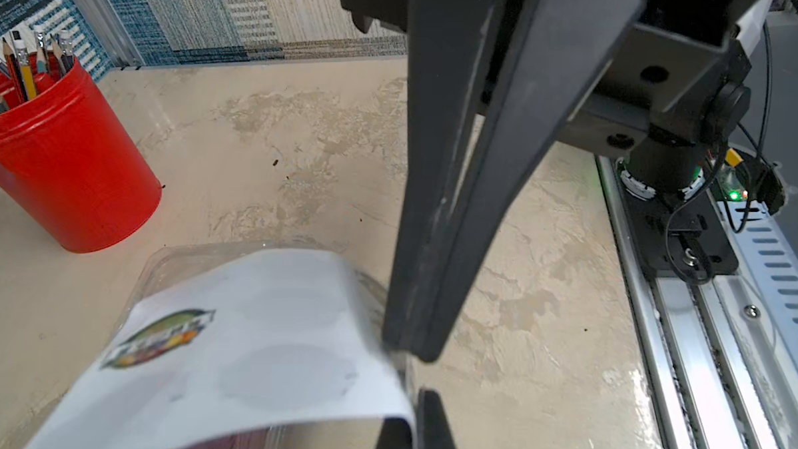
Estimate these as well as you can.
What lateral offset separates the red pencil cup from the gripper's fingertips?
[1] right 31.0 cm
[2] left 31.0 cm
2

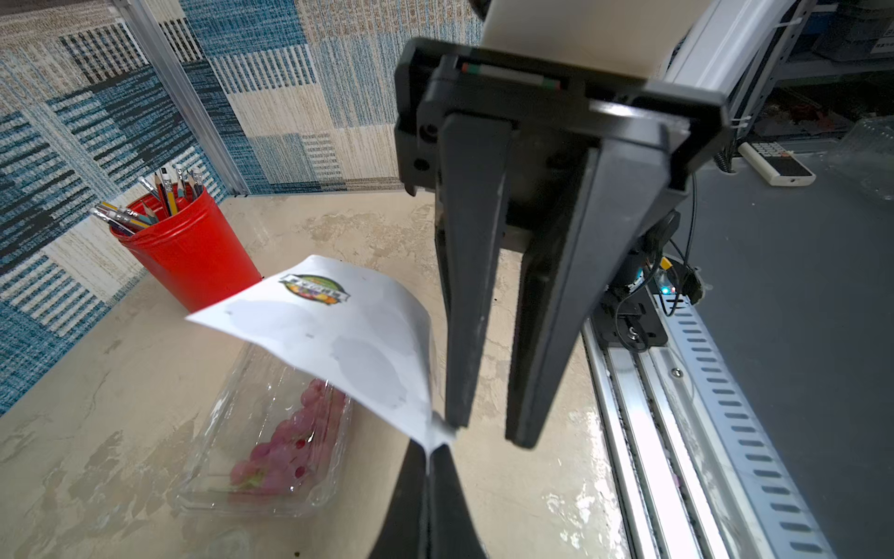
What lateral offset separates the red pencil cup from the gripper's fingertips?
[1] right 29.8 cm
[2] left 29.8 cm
2

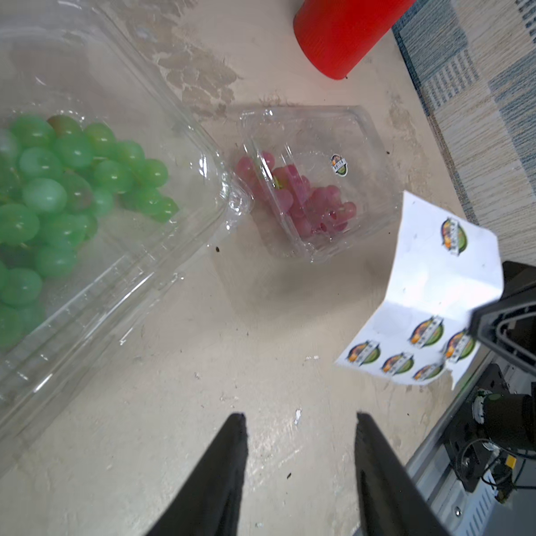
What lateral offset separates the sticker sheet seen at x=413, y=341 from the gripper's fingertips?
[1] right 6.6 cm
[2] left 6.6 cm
1

